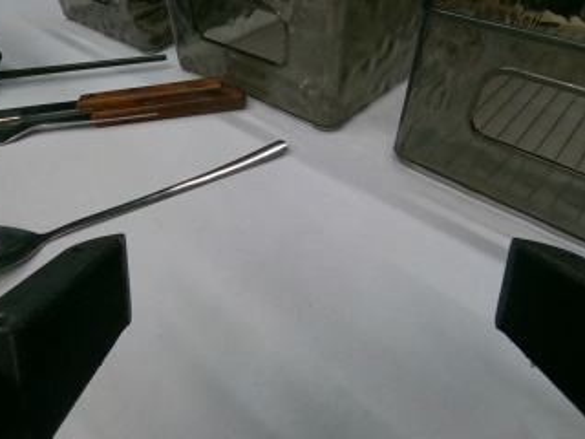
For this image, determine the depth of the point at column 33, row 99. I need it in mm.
276 mm

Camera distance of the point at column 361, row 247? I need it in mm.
178 mm

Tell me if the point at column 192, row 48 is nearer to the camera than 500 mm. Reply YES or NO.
YES

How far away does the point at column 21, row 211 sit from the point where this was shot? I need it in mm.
197 mm

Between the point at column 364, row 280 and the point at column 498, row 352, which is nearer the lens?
the point at column 498, row 352

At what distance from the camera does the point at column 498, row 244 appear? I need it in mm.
180 mm

